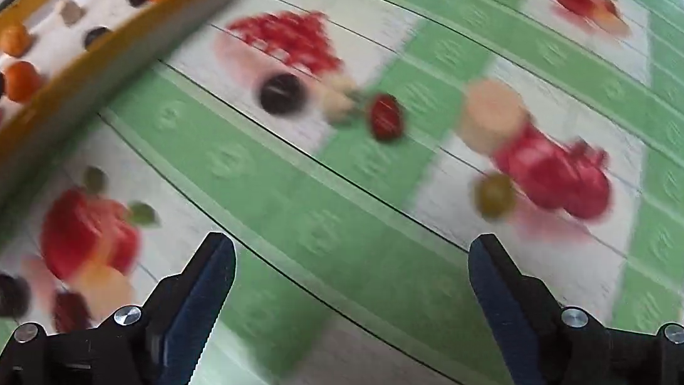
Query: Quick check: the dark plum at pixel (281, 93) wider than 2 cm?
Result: Yes
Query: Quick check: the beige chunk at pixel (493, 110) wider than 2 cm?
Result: Yes
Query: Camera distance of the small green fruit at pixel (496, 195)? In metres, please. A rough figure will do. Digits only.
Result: 0.18
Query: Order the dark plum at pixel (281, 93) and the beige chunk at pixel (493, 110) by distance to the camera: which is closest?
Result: beige chunk
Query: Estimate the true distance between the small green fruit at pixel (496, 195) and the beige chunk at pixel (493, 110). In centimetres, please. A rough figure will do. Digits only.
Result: 5
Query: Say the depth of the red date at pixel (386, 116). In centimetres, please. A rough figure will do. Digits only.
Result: 21
